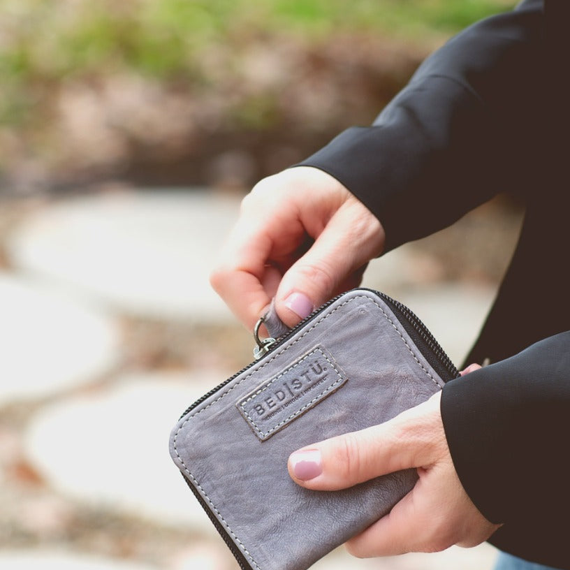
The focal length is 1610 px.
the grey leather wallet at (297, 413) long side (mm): 127
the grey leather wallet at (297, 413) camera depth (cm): 68.6
